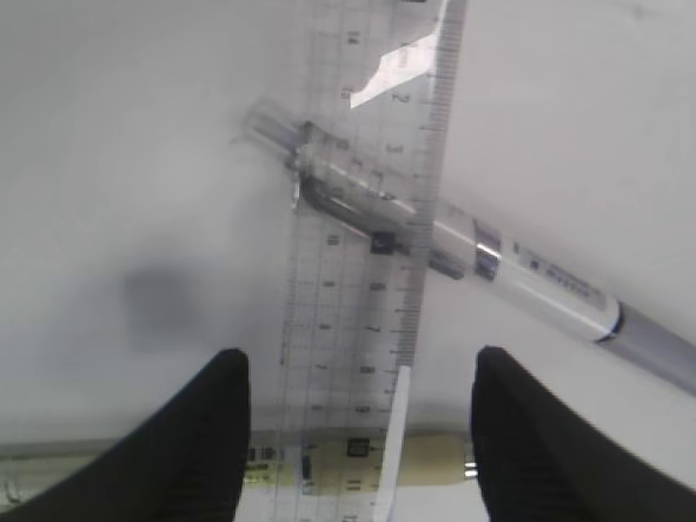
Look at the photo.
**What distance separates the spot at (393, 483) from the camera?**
about 145 mm

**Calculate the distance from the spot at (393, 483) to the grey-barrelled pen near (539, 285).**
about 60 mm

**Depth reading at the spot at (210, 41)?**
about 114 mm

